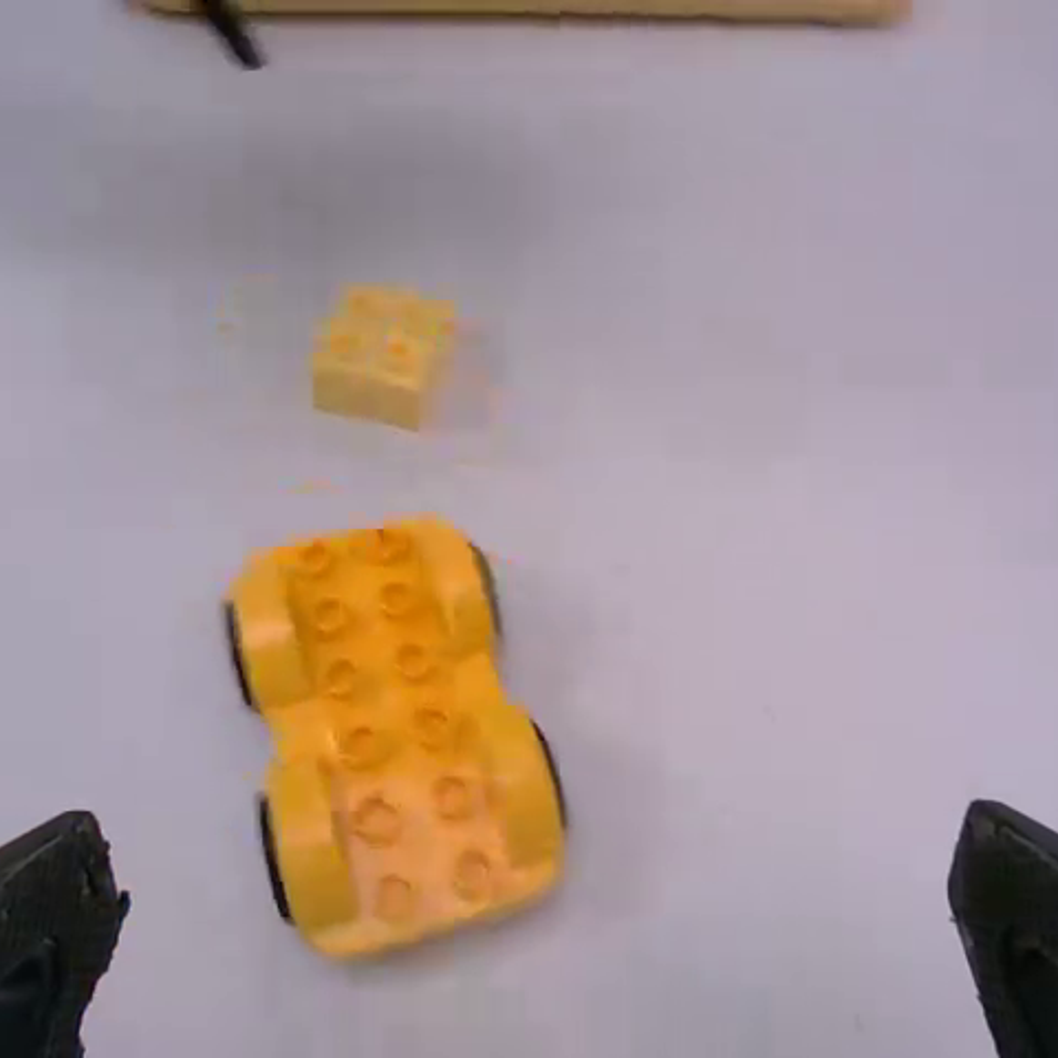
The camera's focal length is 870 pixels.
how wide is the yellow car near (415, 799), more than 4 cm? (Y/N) Y
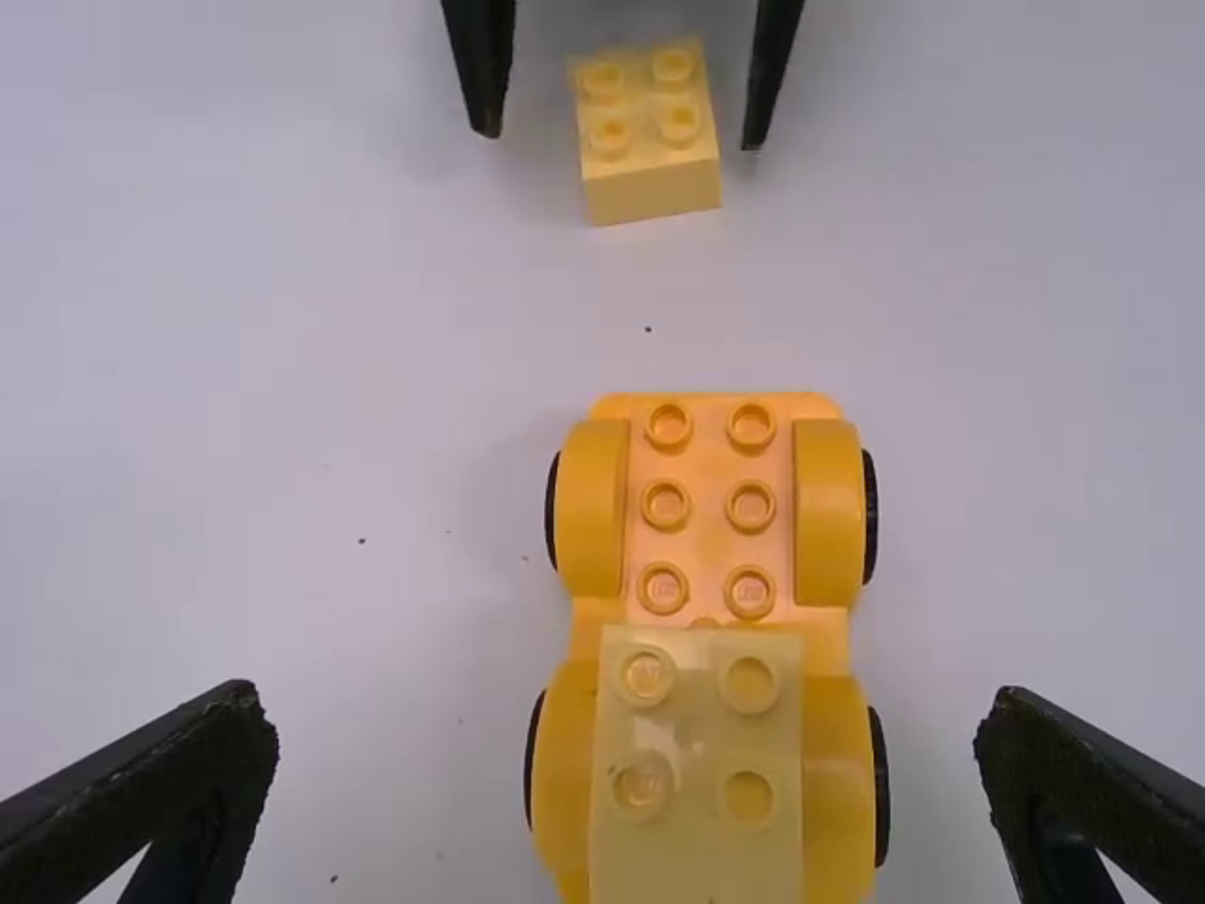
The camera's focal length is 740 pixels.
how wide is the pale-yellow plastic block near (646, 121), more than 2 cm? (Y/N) Y
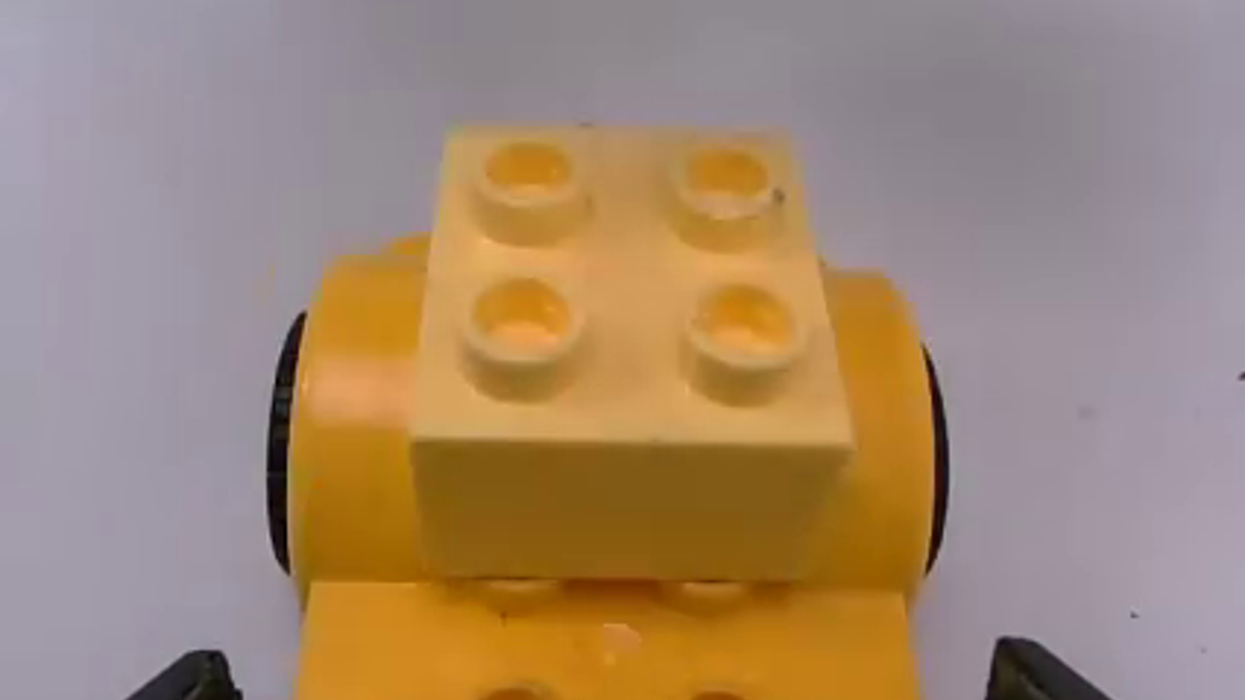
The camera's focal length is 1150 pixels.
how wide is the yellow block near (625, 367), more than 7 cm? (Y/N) N
